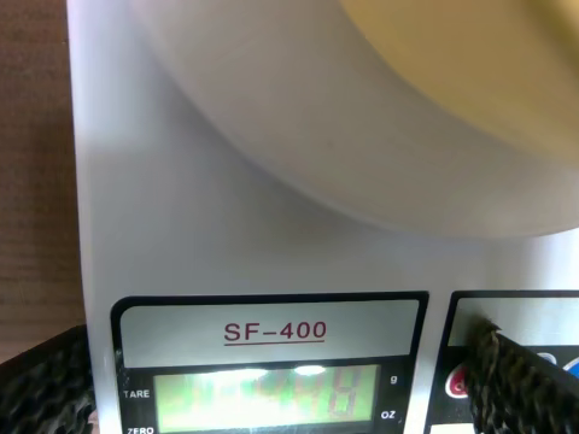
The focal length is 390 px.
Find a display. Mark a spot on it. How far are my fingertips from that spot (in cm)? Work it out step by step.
Where the fingertips would meet: at (287, 356), depth ≈ 9.5 cm
Display: at (241, 398), depth ≈ 8.9 cm
Forward = object depth - fingertip depth = 8.9 - 9.5 = -0.6 cm
Right of the fingertips ≈ -1.0 cm
Down from the fingertips ≈ 0.7 cm
Distance = √(forward² + right² + down²) = √((-0.6)² + (-1.0)² + 0.7²) = 1.4 cm
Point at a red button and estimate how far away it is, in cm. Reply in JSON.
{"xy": [455, 381], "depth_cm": 9.6}
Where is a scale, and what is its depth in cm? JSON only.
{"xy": [273, 308], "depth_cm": 8.3}
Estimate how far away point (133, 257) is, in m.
0.08
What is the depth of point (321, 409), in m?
0.09
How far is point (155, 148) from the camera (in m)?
0.07
